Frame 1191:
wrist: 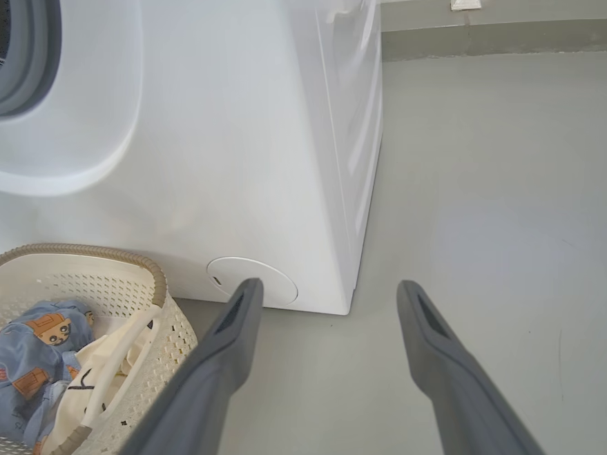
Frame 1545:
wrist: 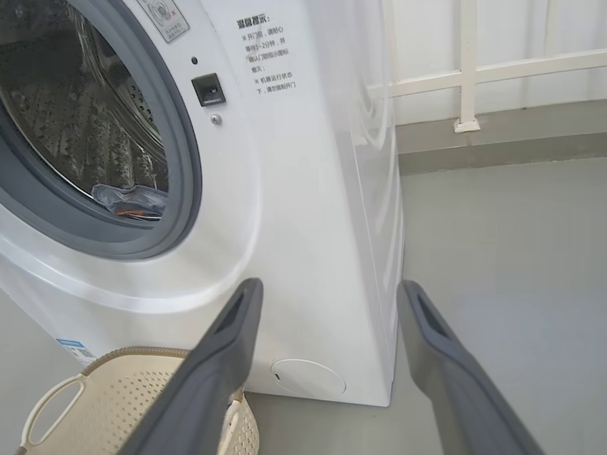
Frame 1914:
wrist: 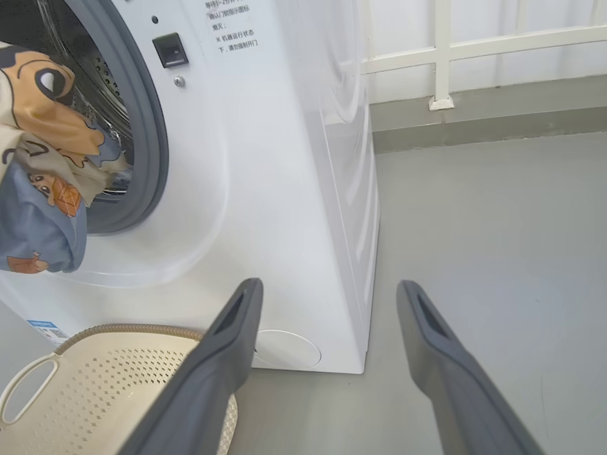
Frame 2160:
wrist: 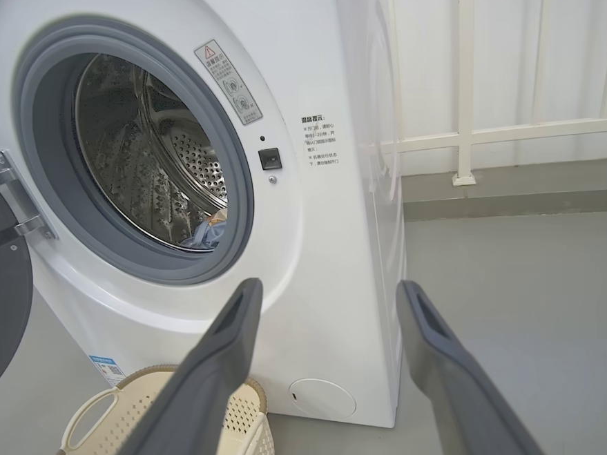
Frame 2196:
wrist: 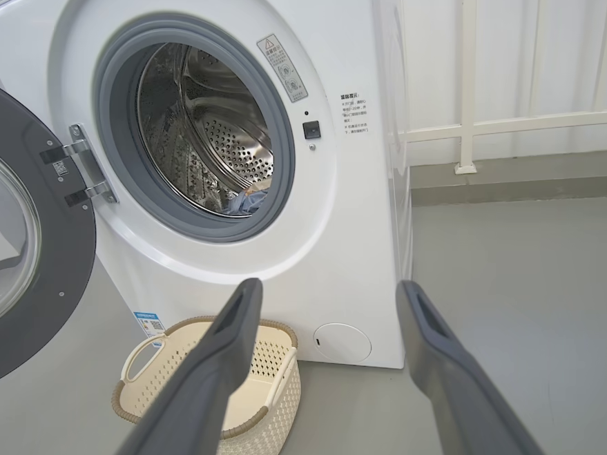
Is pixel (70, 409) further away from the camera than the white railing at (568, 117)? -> no
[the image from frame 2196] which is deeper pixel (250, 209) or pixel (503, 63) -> pixel (503, 63)
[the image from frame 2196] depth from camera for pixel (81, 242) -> 56.6 cm
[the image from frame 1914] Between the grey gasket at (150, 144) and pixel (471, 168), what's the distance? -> 77.0 cm
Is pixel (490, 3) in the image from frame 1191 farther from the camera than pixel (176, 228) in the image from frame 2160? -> yes
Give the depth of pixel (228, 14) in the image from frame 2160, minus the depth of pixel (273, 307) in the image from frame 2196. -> -32.0 cm
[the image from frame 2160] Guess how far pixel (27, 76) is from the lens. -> 39.0 cm
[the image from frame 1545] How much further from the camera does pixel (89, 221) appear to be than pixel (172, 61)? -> 19.4 cm
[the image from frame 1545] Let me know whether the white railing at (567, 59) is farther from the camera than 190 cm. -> no
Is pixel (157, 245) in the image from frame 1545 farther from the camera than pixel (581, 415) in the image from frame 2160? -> no
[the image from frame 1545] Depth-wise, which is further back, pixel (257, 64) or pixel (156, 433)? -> pixel (257, 64)
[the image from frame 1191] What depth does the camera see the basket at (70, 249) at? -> 39.8 cm
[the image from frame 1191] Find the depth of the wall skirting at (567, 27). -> 67.8 cm
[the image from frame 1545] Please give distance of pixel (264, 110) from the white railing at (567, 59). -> 98.3 cm
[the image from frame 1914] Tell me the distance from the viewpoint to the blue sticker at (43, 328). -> 58.3 cm
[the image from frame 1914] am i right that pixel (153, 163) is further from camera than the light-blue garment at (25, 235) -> yes
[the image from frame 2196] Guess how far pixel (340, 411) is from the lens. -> 56.8 cm
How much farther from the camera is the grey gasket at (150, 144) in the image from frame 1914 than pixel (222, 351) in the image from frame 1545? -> 24.3 cm
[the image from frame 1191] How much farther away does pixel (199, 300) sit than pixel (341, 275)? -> 13.8 cm
